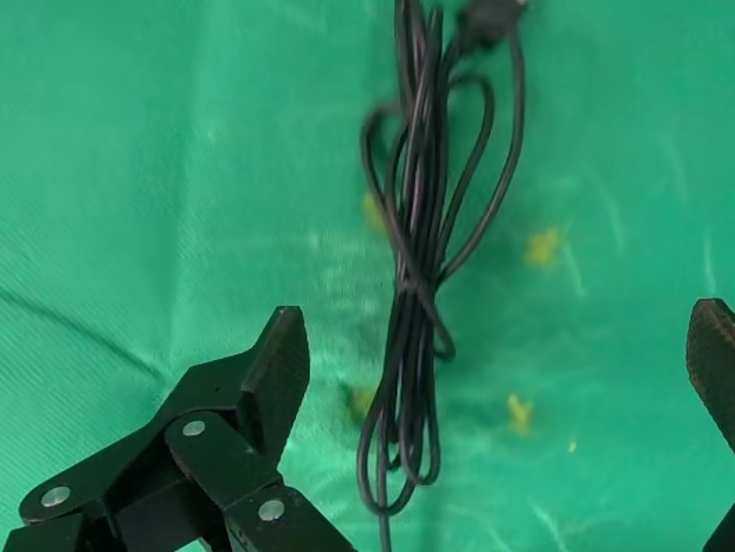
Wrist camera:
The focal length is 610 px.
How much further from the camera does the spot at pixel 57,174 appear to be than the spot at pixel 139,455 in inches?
Looks like 2.6 inches.
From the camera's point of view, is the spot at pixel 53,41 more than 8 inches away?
No.
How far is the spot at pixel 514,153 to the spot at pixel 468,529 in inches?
About 5.1 inches apart.
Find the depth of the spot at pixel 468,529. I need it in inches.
Roughly 8.1 inches.
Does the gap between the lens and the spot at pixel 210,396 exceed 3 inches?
Yes.
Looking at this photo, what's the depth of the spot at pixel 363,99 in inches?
7.0 inches from the camera.
